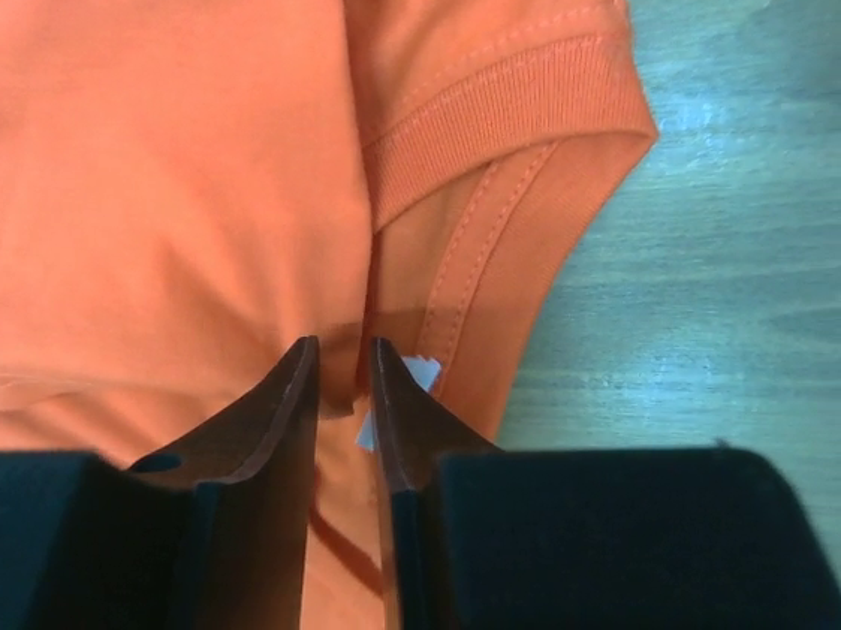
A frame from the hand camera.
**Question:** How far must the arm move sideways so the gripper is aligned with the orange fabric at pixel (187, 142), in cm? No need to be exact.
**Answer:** 4 centimetres to the left to line up with the orange fabric at pixel (187, 142).

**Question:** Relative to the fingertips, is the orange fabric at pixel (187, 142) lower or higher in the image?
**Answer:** In the image, the orange fabric at pixel (187, 142) appears higher than the fingertips.

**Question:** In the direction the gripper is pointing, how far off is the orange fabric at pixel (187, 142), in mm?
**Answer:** Approx. 52 millimetres.

